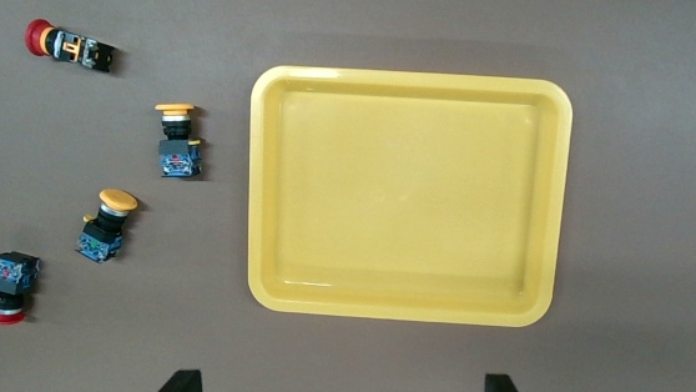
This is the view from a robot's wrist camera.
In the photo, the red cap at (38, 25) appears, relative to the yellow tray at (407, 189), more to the left.
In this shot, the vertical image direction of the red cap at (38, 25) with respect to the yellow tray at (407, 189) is up.
